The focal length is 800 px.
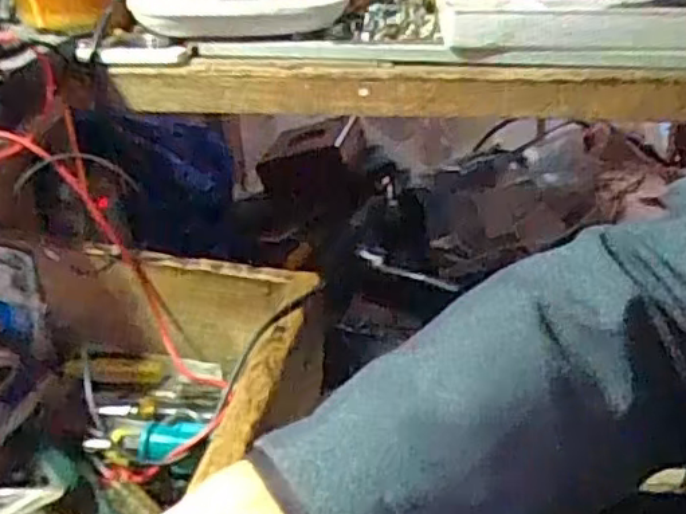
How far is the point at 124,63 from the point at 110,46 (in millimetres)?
20

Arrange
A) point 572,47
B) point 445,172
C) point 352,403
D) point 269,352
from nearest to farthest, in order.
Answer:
point 352,403 → point 269,352 → point 572,47 → point 445,172

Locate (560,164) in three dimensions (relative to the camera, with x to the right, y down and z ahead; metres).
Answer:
(0.260, -0.111, 0.955)

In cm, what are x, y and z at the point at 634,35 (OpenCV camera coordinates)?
(19.8, -15.1, 54.0)

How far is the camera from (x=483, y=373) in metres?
0.300

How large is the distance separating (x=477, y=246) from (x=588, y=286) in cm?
63.0

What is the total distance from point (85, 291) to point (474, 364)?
0.337 m

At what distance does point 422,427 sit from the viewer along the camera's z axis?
0.286m

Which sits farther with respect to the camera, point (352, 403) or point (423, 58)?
point (423, 58)

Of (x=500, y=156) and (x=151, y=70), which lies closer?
(x=151, y=70)

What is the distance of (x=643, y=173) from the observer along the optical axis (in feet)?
2.903

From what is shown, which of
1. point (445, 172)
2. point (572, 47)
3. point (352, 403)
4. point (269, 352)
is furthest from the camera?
point (445, 172)

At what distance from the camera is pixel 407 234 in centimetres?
94.9

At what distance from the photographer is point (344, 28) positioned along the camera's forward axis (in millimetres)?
594

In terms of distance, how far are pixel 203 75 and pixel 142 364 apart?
21.3cm

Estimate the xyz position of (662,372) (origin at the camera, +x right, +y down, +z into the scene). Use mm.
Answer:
(125, 45, 315)

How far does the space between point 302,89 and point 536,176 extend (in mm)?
476

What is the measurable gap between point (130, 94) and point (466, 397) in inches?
15.75

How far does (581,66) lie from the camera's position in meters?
0.546

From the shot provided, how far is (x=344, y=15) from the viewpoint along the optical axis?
60.6 centimetres

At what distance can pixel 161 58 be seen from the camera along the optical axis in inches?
23.17

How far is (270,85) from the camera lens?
569mm

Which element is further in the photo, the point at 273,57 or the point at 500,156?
the point at 500,156
